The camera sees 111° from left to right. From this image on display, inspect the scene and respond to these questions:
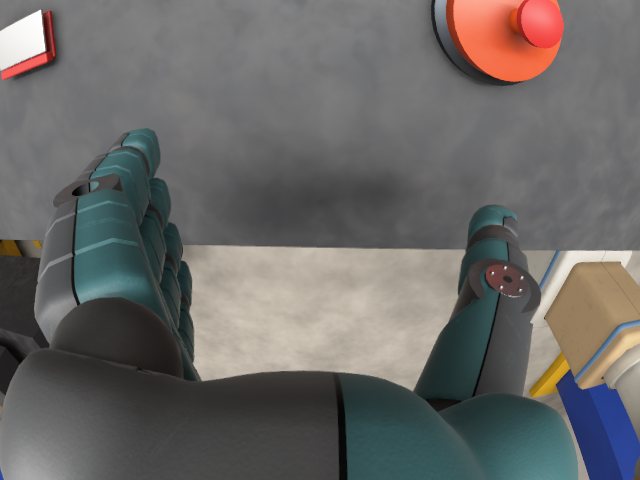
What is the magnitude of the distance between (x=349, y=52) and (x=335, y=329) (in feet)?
5.421

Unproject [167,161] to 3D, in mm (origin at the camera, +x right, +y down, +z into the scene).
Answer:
(-146, -75, 288)

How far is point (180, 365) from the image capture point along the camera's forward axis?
0.178ft

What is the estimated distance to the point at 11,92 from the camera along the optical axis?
227 mm

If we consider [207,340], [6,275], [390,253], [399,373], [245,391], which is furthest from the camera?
[399,373]

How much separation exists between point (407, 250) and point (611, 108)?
1.214 meters

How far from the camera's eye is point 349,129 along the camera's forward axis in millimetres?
271

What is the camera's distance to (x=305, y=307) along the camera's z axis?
165.4cm

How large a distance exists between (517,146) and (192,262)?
4.824 ft

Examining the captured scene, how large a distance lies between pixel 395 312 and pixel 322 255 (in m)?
0.540

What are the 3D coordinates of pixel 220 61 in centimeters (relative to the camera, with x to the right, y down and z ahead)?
(-8.1, -14.6, 23.6)

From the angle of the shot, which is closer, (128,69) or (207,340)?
(128,69)

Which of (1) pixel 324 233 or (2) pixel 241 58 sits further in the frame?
(1) pixel 324 233

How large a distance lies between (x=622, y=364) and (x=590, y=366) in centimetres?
7.3

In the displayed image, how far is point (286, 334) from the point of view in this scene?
179.1 cm

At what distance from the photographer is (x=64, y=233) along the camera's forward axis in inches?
2.47

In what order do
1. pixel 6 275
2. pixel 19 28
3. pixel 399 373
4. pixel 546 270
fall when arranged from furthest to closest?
pixel 399 373 → pixel 6 275 → pixel 546 270 → pixel 19 28

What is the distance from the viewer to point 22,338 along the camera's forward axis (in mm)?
647

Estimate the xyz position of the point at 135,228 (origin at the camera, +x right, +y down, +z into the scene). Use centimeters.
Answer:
(-4.7, -0.3, 7.5)

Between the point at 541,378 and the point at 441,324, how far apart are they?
4.803 ft

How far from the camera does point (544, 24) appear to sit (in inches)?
5.63

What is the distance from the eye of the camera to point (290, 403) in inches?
1.20

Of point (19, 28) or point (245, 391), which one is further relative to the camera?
point (19, 28)
